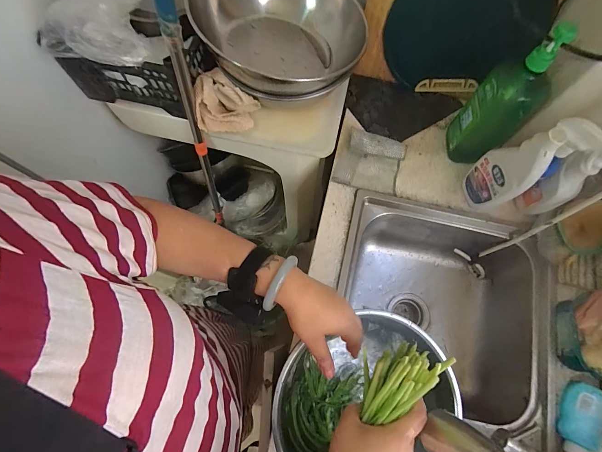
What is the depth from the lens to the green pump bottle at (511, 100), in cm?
55.0
